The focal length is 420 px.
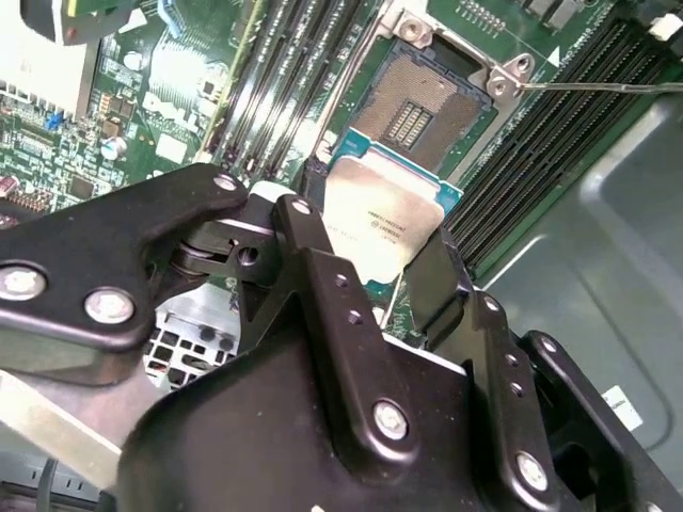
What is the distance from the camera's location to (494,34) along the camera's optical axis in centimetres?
17.4

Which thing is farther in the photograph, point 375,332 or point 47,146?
point 47,146

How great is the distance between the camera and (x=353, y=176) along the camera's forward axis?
13.6cm

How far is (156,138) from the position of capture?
0.20 meters

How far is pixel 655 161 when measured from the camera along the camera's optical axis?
0.601ft

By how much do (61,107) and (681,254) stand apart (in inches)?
10.40

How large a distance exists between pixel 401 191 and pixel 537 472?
9.1 centimetres

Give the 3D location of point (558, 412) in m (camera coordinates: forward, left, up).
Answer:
(0.104, -0.054, -0.039)

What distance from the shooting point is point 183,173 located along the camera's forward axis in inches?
3.96

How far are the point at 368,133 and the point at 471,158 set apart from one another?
0.05m

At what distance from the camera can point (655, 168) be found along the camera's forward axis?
0.18m

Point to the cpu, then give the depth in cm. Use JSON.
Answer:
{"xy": [385, 213], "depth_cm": 14.3}

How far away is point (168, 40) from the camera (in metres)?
0.18

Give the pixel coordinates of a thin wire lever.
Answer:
(599,86)

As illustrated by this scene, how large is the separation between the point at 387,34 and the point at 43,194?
194 mm

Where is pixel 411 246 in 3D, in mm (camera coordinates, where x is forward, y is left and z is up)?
(151, -25, 2)

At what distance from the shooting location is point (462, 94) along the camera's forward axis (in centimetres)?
18.6

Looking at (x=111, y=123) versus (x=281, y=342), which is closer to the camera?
(x=281, y=342)

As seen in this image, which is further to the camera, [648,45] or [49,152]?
[49,152]
